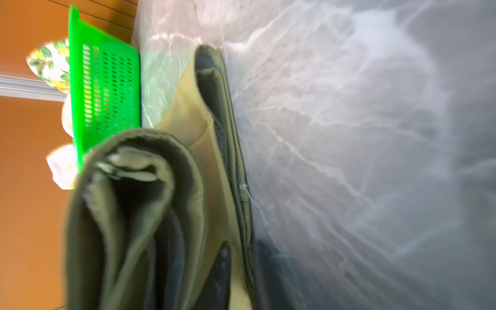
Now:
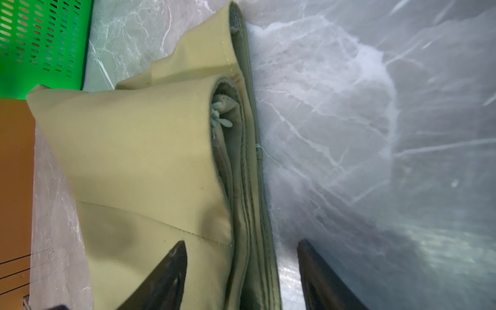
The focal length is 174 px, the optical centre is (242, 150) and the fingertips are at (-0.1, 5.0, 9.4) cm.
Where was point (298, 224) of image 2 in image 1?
[323, 282]
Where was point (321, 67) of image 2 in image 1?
[311, 63]
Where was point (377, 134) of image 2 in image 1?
[415, 139]
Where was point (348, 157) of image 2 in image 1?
[373, 182]
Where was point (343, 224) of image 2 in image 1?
[388, 292]
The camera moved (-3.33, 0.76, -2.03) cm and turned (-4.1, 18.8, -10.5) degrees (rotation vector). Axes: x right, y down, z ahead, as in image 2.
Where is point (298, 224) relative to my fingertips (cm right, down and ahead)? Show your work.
Match in image 1: (323, 282)
Lens distortion: small
Without the rotation = (323, 282) rotated by (4.1, -18.8, 10.5) degrees = (238, 262)
Parallax in x = 238 - 298 = -60 px
Pixels from centre = 238 - 242 = -4 px
Depth = (focal length * move right - pixels from centre * move ahead) / parallax = (174 * (-3.33) - (-4) * (-2.03)) / (-60) = (-579.42 - 8.12) / (-60) = -587.54 / (-60) = 9.8 cm
Right of the camera ~ 3.2 cm
Down from the camera ~ 3.9 cm
From the fingertips = (right, down, depth) - fingertips = (3.2, 3.9, 9.8) - (-0.1, 5.0, 9.4) = (3.3, -1.1, 0.4) cm
Between the fingers? maybe
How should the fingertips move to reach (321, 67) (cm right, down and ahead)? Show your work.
Match in image 1: (311, 63)
Lens distortion: small
Without the rotation = (311, 63) rotated by (4.1, -18.8, 10.5) degrees = (267, 64)
Parallax in x = 267 - 321 = -54 px
Pixels from centre = 267 - 242 = 25 px
Depth = (focal length * move right - pixels from centre * move ahead) / parallax = (174 * (-3.33) - 25 * (-2.03)) / (-54) = (-579.42 - (-50.75)) / (-54) = -528.67 / (-54) = 9.8 cm
Right of the camera ~ 4.5 cm
Down from the camera ~ -4.4 cm
From the fingertips = (right, down, depth) - fingertips = (4.5, -4.4, 9.8) - (-0.1, 5.0, 9.4) = (4.6, -9.4, 0.4) cm
Between the fingers? no
